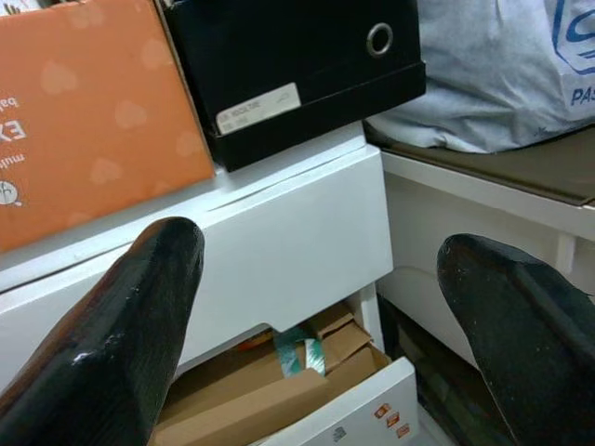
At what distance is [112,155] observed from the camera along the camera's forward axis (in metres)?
0.28

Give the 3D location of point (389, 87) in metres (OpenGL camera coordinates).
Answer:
(0.081, 0.124, -0.338)

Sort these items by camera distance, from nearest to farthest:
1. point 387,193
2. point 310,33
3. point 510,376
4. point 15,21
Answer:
point 510,376, point 15,21, point 310,33, point 387,193

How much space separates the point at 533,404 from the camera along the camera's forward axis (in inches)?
2.62

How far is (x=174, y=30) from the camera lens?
0.863 ft

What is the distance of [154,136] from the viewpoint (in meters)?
0.28

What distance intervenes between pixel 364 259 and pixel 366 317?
0.14m

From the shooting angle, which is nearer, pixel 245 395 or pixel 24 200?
pixel 24 200

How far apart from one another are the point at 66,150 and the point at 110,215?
0.192 ft

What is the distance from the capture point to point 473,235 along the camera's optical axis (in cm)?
9.2

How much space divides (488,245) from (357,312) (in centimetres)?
44.3

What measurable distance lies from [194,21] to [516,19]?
282 mm

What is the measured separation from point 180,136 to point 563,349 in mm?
285

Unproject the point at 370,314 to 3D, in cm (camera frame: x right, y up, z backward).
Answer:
(9.7, -12.2, -51.1)

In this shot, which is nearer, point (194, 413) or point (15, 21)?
point (15, 21)

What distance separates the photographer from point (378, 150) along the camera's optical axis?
1.173 ft

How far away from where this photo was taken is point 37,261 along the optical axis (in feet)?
0.96

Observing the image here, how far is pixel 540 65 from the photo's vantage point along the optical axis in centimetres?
33.6

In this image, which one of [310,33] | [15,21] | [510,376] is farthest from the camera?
[310,33]

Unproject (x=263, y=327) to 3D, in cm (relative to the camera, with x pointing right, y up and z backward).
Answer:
(-3.6, -10.6, -38.6)

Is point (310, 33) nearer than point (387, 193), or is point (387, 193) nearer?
point (310, 33)

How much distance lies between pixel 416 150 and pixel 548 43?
14.6 centimetres

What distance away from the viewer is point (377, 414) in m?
0.50
